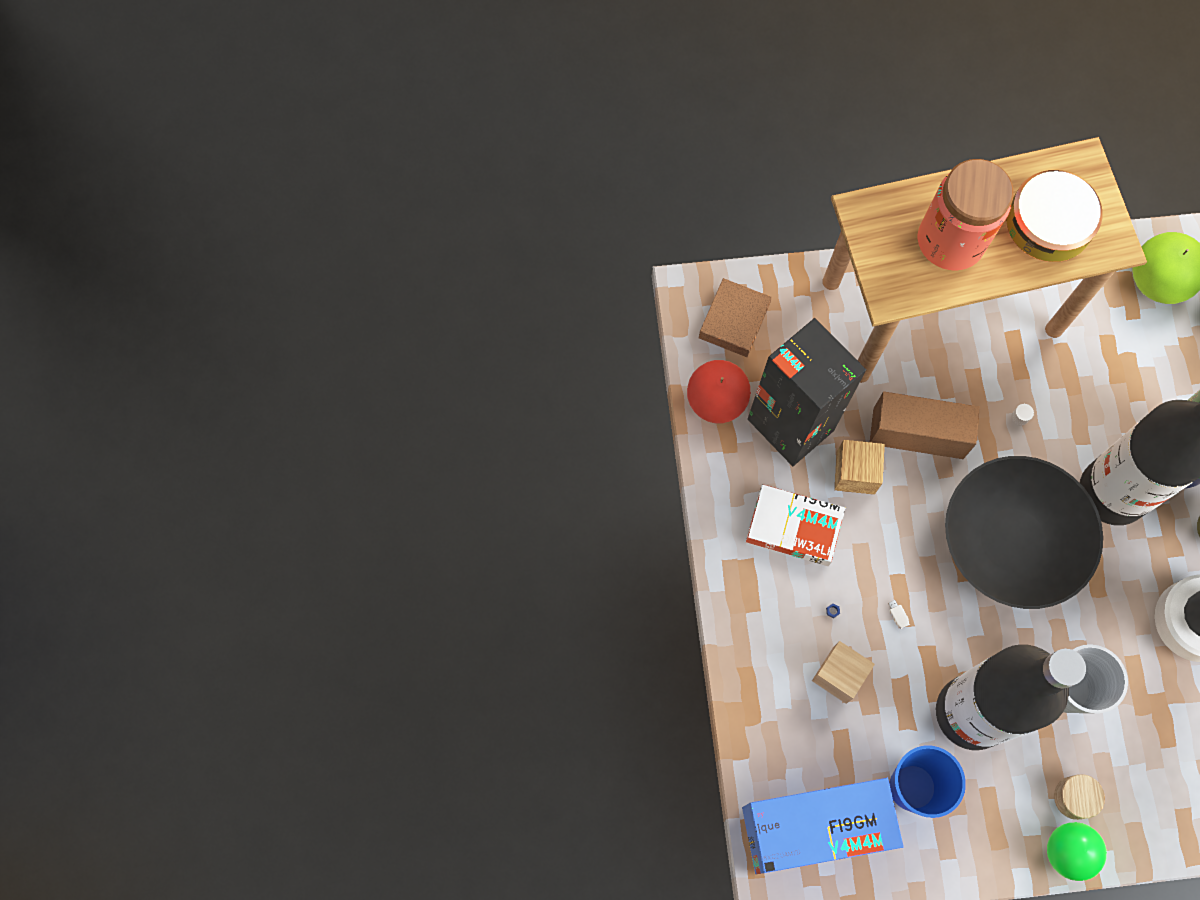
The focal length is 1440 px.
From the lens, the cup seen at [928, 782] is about 1.44m away.
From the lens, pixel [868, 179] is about 2.34m away.
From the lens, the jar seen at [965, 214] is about 1.29m away.
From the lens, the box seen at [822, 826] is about 1.35m away.
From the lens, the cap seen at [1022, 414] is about 1.54m away.
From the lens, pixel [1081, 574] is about 1.47m away.
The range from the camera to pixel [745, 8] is 2.43m.
